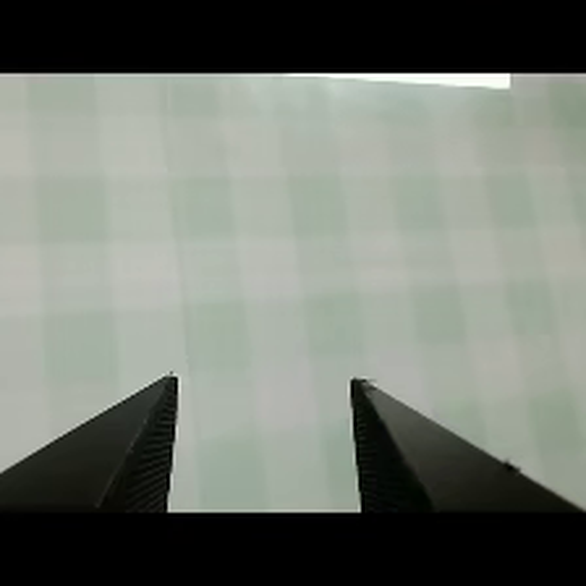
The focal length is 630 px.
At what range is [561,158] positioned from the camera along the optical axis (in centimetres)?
48.1

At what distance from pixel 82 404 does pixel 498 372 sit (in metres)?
0.272

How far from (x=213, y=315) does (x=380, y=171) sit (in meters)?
0.156

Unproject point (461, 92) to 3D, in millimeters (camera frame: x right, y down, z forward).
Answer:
(138, -155, 461)

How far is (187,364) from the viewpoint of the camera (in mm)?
365

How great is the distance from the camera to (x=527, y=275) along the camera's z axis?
45.1 cm

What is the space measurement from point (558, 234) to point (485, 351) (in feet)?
0.377

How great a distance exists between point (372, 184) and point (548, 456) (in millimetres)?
220

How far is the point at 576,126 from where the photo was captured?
0.492 meters

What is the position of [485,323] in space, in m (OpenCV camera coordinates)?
(0.146, 0.014, 0.433)

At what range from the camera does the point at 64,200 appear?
1.187ft

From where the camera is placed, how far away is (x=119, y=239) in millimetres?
368

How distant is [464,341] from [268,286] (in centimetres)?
14.1

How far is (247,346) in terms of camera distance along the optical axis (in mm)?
378

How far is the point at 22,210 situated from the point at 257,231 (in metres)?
0.138

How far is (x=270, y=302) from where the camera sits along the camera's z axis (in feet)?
1.275

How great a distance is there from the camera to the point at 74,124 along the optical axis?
1.219ft

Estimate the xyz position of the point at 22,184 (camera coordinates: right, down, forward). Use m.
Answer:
(-0.142, -0.067, 0.356)
